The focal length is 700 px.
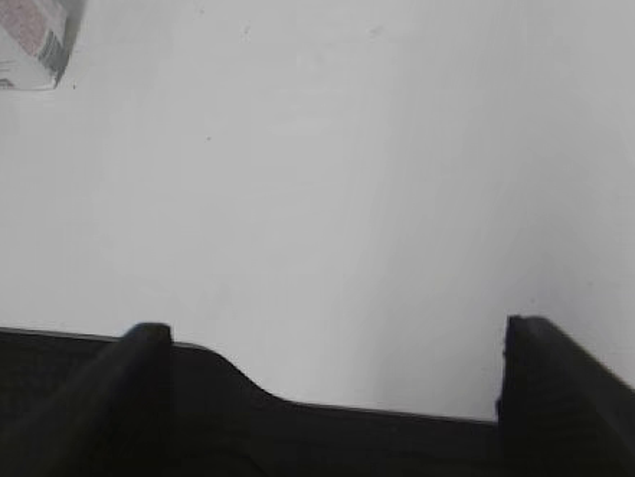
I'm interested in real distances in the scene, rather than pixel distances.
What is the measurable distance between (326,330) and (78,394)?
28.1cm

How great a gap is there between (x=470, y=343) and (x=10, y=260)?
0.852 feet

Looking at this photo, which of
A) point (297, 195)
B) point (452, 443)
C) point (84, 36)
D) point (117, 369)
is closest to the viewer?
point (117, 369)

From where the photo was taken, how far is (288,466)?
1041 millimetres

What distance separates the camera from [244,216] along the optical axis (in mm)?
399

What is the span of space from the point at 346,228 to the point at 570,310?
0.409ft

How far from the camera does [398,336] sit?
36.5cm

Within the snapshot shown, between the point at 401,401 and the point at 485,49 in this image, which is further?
the point at 485,49

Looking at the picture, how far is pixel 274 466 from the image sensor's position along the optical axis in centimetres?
104.4

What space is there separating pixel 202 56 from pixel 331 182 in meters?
0.12

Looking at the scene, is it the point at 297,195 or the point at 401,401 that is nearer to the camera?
the point at 401,401

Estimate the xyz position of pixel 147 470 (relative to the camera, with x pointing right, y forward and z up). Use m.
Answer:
(-0.025, 0.108, -0.035)

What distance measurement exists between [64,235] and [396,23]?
9.11 inches

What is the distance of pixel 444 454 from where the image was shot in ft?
3.32

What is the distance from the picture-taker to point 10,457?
8.1 centimetres

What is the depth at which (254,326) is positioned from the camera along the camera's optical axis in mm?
377

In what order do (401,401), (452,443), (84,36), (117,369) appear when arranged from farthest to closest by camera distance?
(452,443) → (84,36) → (401,401) → (117,369)

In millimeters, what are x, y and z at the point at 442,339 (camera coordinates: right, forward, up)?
(64, 361, -52)

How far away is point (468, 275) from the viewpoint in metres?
0.37

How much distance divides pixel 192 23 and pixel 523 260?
0.25 meters

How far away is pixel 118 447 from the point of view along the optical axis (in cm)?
9.7

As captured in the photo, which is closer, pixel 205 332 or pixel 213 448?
pixel 205 332

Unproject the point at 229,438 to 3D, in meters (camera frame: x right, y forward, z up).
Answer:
(-0.130, 1.066, -0.297)
